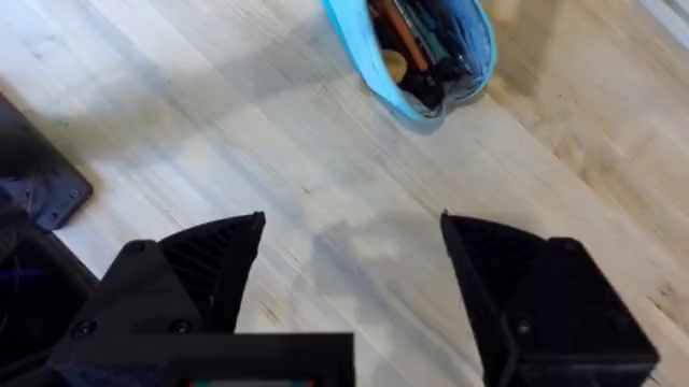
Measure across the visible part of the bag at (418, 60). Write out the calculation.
Physical size ≈ 13.2 cm
Edges: (353, 60), (494, 60)
Apparent size = 494 - 353 = 141 px
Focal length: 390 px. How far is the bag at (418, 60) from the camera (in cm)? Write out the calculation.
Distance = focal length * physical size / apparent size = 390 * 13.2 / 141 = 36.5 cm
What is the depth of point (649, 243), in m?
0.408
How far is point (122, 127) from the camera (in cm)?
45.3
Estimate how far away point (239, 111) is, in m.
0.443
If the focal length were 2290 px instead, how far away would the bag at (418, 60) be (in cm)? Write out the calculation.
Distance = focal length * physical size / apparent size = 2290 * 13.2 / 141 = 214.4 cm
